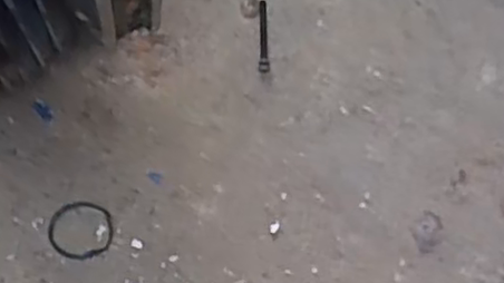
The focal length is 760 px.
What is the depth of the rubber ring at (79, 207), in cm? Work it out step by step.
Edge pixels: (47, 230), (114, 230)
True span ≈ 4.7 cm
Span in pixels = 114 − 47 = 67 px
Distance from the camera = focal length × true span / span in pixels = 760 × 4.7 / 67 = 53.3 cm
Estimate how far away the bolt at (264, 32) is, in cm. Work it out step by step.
Edge pixels: (264, 0), (263, 73)
True span ≈ 5.1 cm
Span in pixels = √((264 − 263)² + (73 − 0)²) = 73 px
Distance from the camera = focal length × true span / span in pixels = 760 × 5.1 / 73 = 53.1 cm
